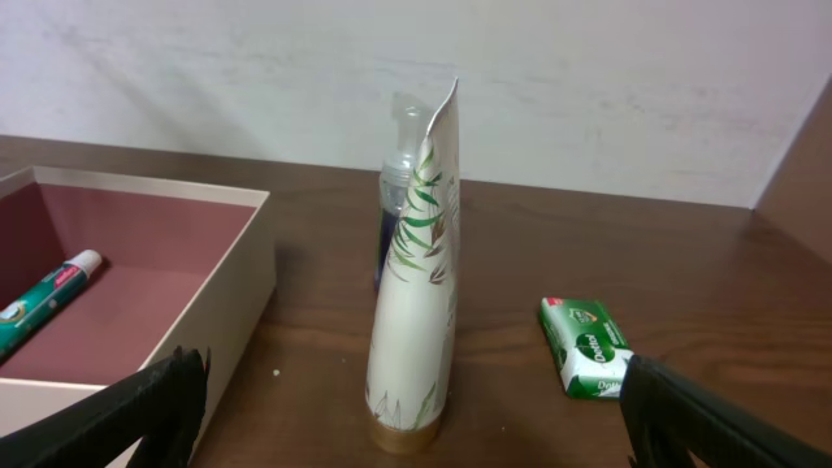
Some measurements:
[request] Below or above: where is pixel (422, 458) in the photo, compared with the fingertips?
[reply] Below
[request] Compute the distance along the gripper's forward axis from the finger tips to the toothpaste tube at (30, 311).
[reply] Around 17.0 centimeters
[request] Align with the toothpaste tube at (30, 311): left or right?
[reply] Left
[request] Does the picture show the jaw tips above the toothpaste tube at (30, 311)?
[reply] No
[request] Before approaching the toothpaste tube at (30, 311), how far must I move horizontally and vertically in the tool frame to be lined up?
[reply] Left 27.0 centimeters; down 10.1 centimeters
